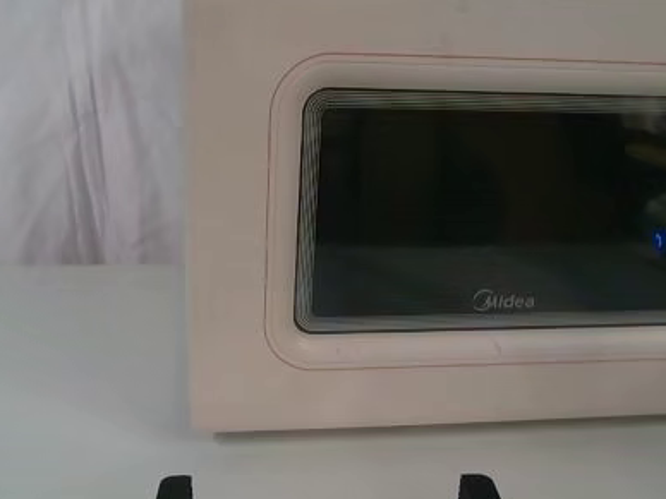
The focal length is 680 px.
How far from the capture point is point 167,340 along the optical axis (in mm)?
492

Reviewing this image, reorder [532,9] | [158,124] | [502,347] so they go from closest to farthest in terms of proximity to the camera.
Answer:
[532,9] < [502,347] < [158,124]

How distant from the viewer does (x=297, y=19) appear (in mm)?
287

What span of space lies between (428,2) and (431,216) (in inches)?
4.03

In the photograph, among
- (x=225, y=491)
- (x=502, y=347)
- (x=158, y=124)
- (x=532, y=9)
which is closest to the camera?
(x=532, y=9)

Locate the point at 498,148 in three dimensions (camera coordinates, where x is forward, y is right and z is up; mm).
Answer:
(336, 80, 49)

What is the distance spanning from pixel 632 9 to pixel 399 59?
109mm

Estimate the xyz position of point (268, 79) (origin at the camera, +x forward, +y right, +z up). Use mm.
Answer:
(294, -28, 73)

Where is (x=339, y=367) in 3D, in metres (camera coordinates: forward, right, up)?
(0.359, 0.003, -0.063)

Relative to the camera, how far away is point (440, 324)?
0.369 m

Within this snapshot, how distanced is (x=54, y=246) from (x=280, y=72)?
1.530 ft

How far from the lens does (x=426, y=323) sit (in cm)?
36.7

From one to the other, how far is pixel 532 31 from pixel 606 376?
0.653 ft

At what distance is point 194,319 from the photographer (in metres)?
0.331

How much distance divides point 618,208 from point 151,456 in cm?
28.3

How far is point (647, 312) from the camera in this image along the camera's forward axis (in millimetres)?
391

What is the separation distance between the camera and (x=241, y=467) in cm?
36.3

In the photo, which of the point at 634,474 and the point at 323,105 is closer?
the point at 323,105

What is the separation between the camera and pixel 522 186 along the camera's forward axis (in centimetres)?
34.7

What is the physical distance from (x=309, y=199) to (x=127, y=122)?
1.261ft

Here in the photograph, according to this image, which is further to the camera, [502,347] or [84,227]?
[84,227]

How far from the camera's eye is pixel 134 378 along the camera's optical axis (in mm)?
442

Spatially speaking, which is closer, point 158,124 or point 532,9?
point 532,9
